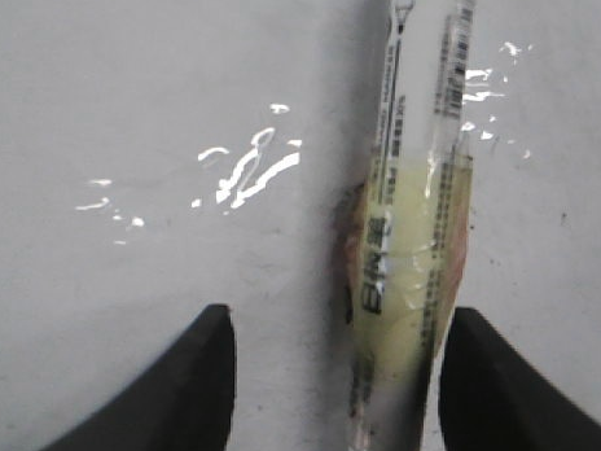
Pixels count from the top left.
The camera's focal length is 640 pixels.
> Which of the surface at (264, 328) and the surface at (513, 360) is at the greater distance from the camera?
Farther: the surface at (264, 328)
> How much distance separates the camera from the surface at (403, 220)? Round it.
I'd estimate 0.11 m.
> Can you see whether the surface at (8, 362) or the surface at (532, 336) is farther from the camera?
That would be the surface at (532, 336).
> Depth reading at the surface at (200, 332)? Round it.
Roughly 0.10 m.
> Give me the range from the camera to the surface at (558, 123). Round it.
Roughly 0.15 m from the viewpoint.
